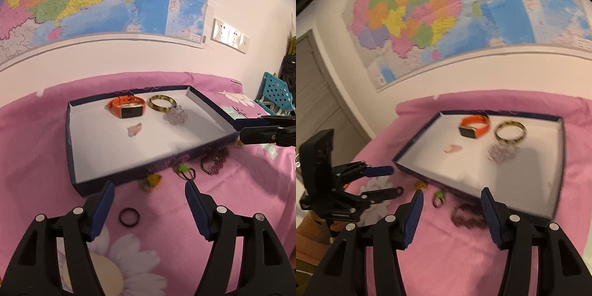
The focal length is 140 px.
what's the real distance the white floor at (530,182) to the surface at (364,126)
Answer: 61.8 inches.
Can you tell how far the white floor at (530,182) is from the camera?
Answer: 6.3 inches.
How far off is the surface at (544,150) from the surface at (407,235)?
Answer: 8.8 inches.
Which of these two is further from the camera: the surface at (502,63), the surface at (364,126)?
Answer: The surface at (364,126).
